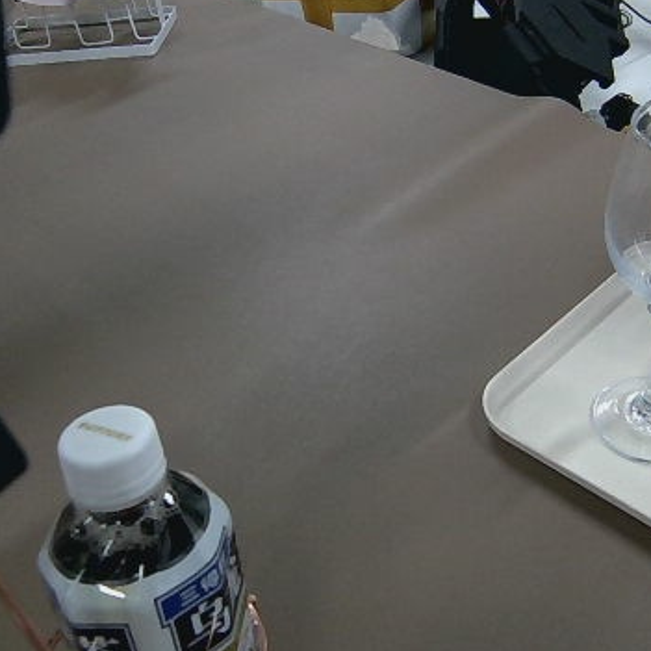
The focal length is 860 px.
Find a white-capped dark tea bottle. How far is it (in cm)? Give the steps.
Location: (141, 570)
Edge pixels: (53, 597), (238, 558)
Span in pixels = √((238 - 53)² + (597 - 558)²) = 189 px
Real span ≈ 6.0 cm
Distance = focal length × real span / span in pixels = 860 × 6.0 / 189 = 27.3 cm
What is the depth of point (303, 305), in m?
0.643
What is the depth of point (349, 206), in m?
0.740
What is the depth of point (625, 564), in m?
0.445
